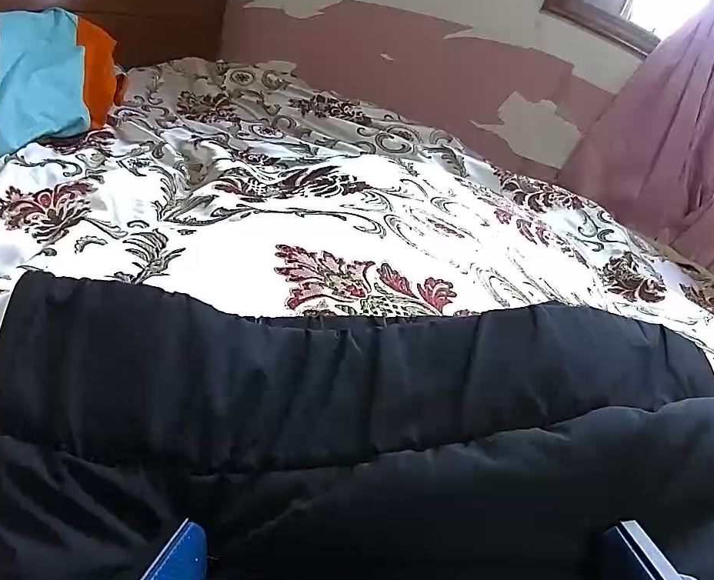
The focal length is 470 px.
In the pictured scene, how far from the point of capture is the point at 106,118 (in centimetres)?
72.1

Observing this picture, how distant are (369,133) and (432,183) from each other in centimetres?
43.9

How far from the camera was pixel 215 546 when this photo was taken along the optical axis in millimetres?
105

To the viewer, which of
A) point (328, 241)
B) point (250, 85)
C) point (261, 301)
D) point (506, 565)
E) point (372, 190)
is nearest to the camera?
point (506, 565)

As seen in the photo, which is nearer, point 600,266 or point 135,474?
point 135,474

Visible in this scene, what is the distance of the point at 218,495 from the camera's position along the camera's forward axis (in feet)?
0.369

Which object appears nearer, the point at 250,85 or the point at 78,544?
the point at 78,544

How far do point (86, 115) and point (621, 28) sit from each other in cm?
117.1

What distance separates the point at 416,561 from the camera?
97 mm

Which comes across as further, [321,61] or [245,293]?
[321,61]

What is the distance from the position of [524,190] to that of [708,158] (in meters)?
0.546

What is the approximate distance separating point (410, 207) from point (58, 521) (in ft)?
1.260

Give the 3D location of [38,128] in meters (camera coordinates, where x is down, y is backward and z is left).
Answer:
(-0.270, -0.569, 0.476)

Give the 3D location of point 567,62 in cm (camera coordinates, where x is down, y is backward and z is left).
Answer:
(-60.1, -101.7, -49.8)

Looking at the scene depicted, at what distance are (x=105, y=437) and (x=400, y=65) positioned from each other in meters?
1.237

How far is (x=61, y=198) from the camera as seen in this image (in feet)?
1.388

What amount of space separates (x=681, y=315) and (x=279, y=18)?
4.080 ft

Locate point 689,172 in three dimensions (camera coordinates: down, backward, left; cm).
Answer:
(-33.5, -93.4, -78.8)

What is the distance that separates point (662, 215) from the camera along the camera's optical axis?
39.59 inches

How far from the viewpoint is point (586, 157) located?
1.060m

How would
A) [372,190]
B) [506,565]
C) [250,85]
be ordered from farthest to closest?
[250,85] → [372,190] → [506,565]

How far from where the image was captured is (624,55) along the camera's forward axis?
3.136 feet

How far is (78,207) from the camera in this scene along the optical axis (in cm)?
41.7
